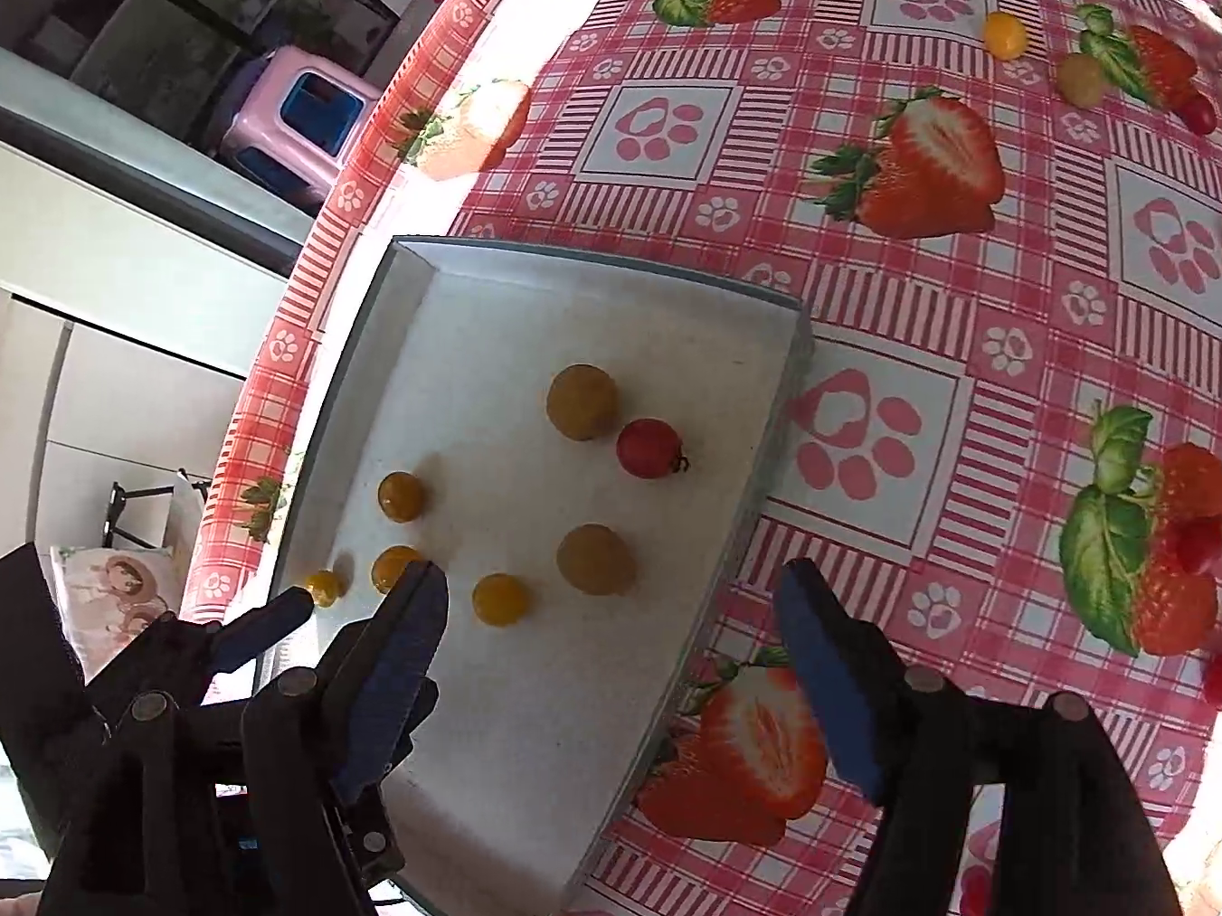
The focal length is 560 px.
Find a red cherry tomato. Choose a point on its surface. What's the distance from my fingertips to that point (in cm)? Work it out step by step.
Where the fingertips would meet: pixel (612, 579), depth ~ 12.9 cm
Red cherry tomato: pixel (649, 447), depth ~ 19.2 cm
Ahead = object depth - fingertip depth = 19.2 - 12.9 = 6.3 cm
Right of the fingertips ~ 1.3 cm
Down from the fingertips ~ -2.9 cm
Straight-line distance = sqrt(ahead**2 + right**2 + down**2) = sqrt(6.3**2 + 1.3**2 + (-2.9)**2) = 7.1 cm
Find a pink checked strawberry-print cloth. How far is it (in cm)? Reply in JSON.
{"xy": [690, 99], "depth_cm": 24.5}
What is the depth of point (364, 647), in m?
0.08
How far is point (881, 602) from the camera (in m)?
0.16
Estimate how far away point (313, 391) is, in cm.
29.2
